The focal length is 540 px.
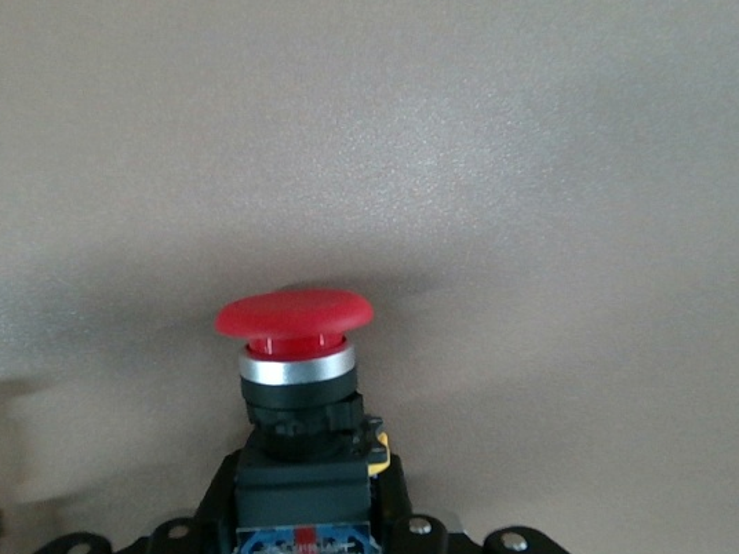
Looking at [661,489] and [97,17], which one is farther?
[661,489]

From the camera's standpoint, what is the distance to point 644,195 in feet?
0.516

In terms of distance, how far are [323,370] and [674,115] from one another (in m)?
0.123

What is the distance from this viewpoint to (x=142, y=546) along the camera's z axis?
0.377ft

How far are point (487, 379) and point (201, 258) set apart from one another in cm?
9.0

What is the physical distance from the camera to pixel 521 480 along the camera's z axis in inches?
6.35

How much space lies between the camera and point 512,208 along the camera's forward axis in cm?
15.5

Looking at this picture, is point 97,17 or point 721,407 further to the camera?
point 721,407

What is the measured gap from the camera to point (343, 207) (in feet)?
0.497

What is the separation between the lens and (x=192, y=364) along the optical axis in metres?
0.152

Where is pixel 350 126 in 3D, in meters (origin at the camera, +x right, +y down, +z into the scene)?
(-0.005, -0.042, 0.150)

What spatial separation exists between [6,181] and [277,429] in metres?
0.103

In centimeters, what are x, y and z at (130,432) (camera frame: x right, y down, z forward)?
(-7.0, 4.6, 15.2)

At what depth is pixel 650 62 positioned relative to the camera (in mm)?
154

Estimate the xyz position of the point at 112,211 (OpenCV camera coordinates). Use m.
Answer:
(-0.072, -0.018, 0.147)

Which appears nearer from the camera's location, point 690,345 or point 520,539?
point 520,539

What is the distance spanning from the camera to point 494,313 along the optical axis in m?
0.157

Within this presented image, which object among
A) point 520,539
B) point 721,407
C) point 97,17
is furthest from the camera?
point 721,407

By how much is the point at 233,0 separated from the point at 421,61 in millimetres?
54

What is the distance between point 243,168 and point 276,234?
0.021 metres

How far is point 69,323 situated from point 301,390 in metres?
0.075

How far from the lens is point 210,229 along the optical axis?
14.9 centimetres

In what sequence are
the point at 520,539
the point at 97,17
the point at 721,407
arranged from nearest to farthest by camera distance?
1. the point at 520,539
2. the point at 97,17
3. the point at 721,407
